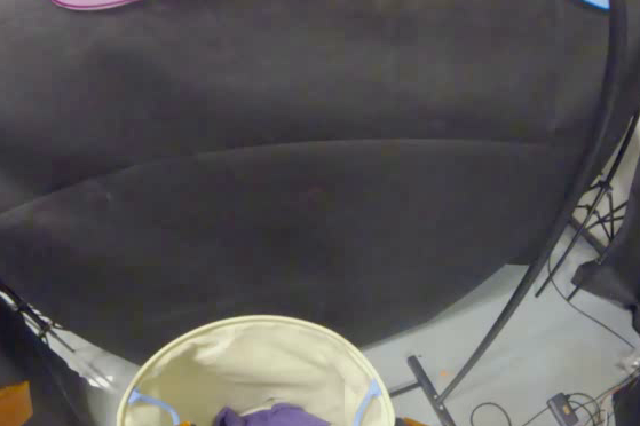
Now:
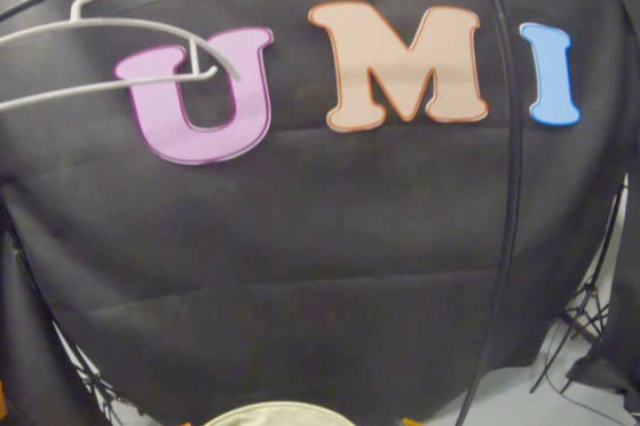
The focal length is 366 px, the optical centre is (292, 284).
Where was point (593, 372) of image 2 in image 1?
[599, 280]
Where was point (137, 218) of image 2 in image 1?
[35, 84]
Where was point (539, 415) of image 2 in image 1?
[547, 326]
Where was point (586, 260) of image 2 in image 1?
[610, 157]
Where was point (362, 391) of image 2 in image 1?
[349, 290]
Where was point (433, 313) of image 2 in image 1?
[444, 196]
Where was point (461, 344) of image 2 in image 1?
[472, 237]
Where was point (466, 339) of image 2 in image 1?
[477, 232]
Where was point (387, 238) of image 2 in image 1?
[391, 90]
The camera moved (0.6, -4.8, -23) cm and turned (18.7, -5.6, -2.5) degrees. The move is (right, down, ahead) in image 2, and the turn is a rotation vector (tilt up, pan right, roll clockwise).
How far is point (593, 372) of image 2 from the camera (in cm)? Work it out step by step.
Match in image 1: (599, 280)
Lens distortion: too large to triangulate
Depth by eye ~ 112.5 cm
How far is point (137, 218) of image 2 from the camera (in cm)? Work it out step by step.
Match in image 1: (35, 84)
Lens distortion: too large to triangulate
Depth by eye ~ 69.7 cm
